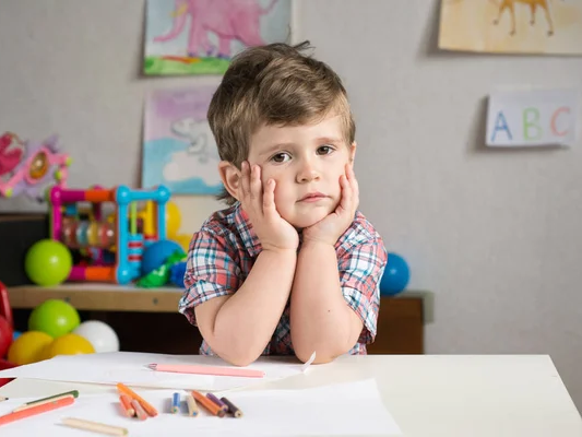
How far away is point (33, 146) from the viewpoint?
8.40 feet

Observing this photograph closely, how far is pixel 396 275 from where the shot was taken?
219cm

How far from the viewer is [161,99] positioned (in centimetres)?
247

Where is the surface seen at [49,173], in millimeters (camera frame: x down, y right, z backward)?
(-142, -756, -2507)

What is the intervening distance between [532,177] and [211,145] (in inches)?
37.7

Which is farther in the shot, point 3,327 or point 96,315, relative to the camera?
point 96,315

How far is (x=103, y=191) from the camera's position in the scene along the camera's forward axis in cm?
227

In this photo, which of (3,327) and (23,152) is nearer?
(3,327)

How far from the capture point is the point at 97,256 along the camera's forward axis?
237 centimetres

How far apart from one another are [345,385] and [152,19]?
1.91 m

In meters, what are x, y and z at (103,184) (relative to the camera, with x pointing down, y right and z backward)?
(-0.11, -0.59, -2.52)

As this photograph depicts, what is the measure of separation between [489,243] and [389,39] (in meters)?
0.67

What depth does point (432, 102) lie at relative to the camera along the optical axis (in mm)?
2332

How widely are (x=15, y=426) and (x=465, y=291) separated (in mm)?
1829

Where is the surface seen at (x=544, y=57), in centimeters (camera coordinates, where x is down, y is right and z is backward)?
(-46, 73, -228)

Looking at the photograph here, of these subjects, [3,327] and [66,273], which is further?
[66,273]

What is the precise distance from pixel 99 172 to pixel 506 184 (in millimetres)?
1248

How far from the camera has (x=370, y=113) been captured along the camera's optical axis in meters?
2.36

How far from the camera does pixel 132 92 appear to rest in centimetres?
250

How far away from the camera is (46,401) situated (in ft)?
2.34

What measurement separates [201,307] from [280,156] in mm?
212
